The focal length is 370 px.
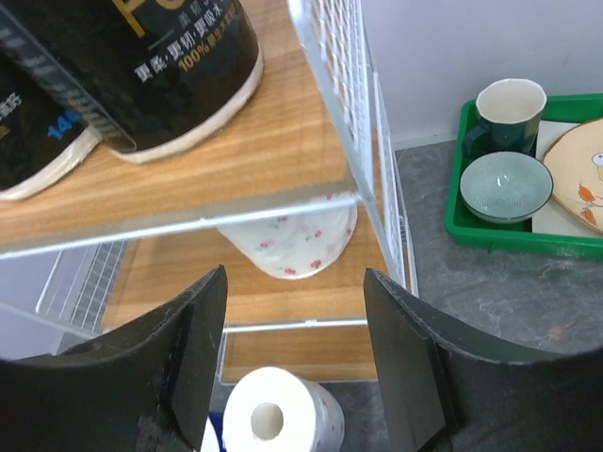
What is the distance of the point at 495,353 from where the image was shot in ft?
0.22

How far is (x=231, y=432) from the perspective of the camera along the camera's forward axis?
40.1 centimetres

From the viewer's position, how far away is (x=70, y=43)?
131 mm

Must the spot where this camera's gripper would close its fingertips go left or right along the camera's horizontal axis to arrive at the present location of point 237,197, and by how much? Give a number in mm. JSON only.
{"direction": "left", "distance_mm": 23}

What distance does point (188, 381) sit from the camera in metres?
0.10

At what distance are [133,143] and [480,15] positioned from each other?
1.687 ft

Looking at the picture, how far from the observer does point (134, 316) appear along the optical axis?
13.98 inches

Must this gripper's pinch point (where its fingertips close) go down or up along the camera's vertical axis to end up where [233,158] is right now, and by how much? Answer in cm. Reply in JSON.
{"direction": "up", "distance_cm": 5.1}

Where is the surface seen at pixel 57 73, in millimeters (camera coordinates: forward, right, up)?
(142, -95, 60)

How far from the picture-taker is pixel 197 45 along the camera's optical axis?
0.15m

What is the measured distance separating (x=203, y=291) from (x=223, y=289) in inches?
1.05

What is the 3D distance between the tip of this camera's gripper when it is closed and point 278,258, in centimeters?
13.3

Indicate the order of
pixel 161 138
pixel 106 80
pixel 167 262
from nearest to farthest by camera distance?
pixel 106 80, pixel 161 138, pixel 167 262

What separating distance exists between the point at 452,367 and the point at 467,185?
0.51m

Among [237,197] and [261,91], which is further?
[261,91]

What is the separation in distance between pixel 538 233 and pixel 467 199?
9.9 centimetres

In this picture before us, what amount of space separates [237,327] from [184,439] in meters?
0.23

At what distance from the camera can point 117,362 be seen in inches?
2.43

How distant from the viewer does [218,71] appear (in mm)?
162

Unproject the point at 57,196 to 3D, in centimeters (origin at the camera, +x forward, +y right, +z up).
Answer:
(19.9, -13.2, 1.7)

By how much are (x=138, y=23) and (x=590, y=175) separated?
0.58 metres

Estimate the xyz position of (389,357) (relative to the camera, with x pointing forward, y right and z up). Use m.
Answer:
(0.109, 0.027, -0.039)

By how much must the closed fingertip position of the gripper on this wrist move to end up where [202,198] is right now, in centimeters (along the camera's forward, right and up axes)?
(0.9, -4.0, 3.3)

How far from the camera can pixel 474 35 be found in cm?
51.1

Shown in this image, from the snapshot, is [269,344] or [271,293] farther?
[269,344]

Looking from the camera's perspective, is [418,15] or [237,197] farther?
[418,15]

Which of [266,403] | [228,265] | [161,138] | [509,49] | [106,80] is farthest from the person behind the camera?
[509,49]
